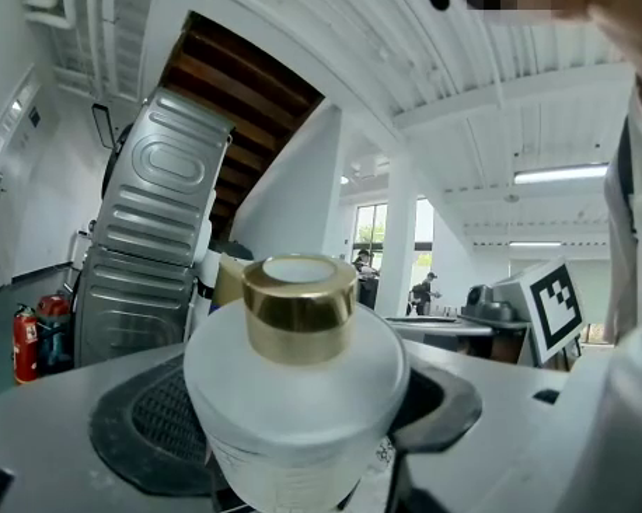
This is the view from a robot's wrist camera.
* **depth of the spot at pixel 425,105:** 5.2 feet.
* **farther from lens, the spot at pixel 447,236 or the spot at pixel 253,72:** The spot at pixel 447,236.
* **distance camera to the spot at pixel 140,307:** 2.4 feet.
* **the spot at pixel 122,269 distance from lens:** 2.2 feet.
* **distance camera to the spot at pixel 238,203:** 7.5 feet.
